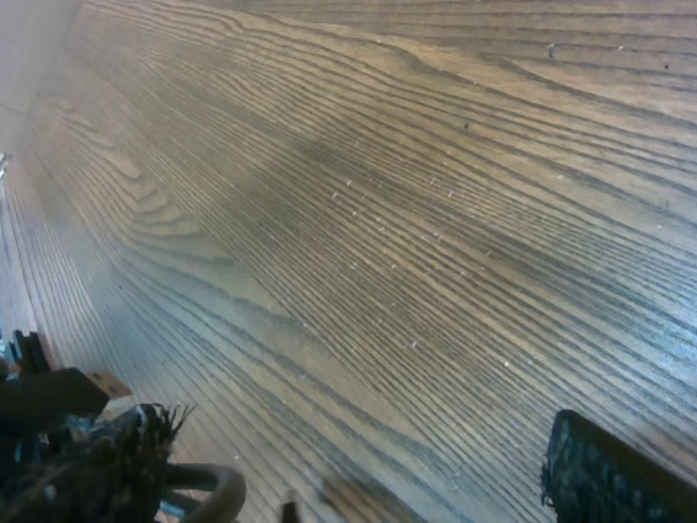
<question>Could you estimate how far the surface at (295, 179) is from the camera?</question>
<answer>Approximately 288 mm</answer>
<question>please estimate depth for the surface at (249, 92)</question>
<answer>Approximately 348 mm</answer>
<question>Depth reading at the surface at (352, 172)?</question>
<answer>Approximately 259 mm</answer>
